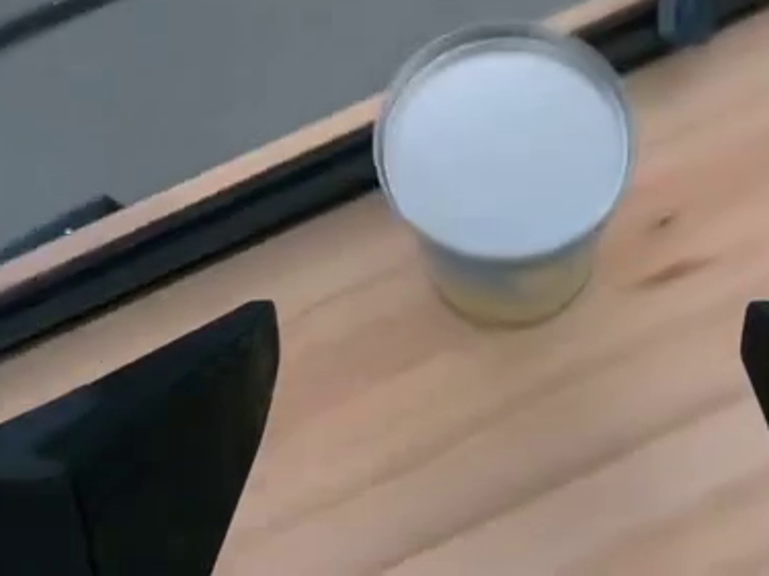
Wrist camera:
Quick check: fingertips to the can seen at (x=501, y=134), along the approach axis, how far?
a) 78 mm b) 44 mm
a)

